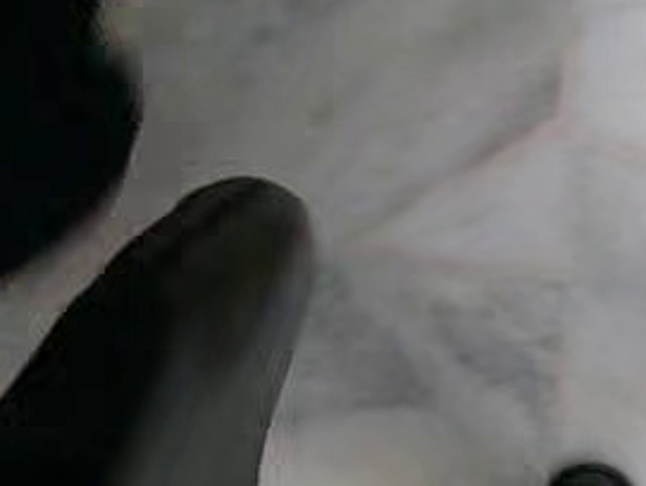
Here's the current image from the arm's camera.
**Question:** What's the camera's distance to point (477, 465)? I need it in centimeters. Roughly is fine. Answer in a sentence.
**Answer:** From the lens, point (477, 465) is about 61 centimeters away.

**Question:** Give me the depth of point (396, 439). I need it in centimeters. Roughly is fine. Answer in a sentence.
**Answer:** From the lens, point (396, 439) is about 63 centimeters away.

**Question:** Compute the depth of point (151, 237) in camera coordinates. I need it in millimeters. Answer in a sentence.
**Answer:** The camera sees point (151, 237) at a depth of 92 millimeters.

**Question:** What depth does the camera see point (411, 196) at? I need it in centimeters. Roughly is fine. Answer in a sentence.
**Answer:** The range from the camera to point (411, 196) is 64 centimeters.

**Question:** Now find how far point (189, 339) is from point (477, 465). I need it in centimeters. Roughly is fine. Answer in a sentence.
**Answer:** Point (477, 465) and point (189, 339) sit about 56 centimeters from each other.

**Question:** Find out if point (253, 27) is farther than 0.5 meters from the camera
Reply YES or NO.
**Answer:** YES

